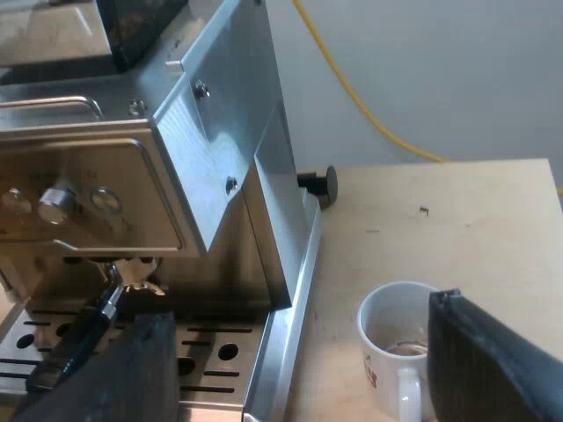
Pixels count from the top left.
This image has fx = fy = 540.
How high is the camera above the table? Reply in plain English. The lens's height over the table is 44.7 cm.
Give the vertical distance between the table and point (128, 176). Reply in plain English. Relative to the table, the height of point (128, 176) is 29.3 cm.
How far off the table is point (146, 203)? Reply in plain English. Measured up from the table, point (146, 203) is at 27.3 cm.
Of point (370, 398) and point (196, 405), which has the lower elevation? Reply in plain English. Of point (370, 398) and point (196, 405), point (370, 398) is lower.
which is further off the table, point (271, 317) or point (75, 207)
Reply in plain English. Of point (271, 317) and point (75, 207), point (75, 207) is higher.
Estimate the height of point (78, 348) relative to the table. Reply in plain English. Measured up from the table, point (78, 348) is at 15.8 cm.
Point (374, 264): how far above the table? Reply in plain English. Point (374, 264) is 0.0 cm above the table.
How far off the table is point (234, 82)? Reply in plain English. Point (234, 82) is 28.7 cm above the table.
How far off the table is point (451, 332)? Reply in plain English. Measured up from the table, point (451, 332) is at 36.3 cm.
